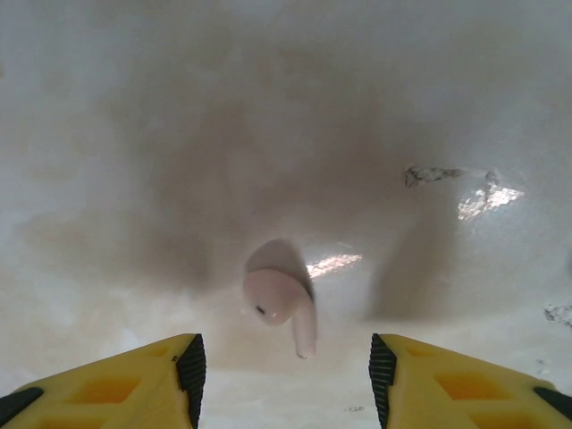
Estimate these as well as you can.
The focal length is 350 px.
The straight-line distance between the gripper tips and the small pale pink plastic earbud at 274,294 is 16 mm.
